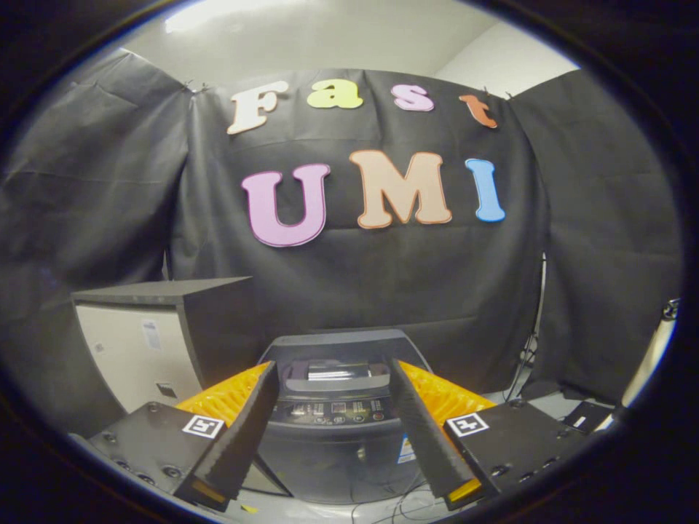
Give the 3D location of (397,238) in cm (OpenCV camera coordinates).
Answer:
(15.5, -8.9, 76.3)

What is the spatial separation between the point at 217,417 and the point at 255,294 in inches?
29.10

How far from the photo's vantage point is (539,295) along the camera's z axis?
0.802m

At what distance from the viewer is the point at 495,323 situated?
0.786 m

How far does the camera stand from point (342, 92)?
757 millimetres

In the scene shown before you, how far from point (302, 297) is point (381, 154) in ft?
2.035

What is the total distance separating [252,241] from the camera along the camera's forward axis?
754mm

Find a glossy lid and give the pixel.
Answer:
(335, 371)

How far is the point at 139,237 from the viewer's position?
1.922 feet

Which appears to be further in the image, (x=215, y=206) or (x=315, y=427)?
(x=215, y=206)

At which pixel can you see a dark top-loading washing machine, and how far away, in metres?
[335, 437], 0.286 metres

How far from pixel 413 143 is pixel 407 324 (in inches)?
29.49

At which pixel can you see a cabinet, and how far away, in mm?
[160,342], 267 mm

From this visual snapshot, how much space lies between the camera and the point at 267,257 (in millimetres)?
756

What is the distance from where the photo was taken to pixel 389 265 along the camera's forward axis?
765mm

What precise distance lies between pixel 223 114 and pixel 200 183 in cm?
40.5

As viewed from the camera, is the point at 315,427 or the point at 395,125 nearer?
the point at 315,427

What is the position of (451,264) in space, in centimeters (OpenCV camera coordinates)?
(35.1, 0.7, 77.3)

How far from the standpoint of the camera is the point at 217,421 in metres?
0.058
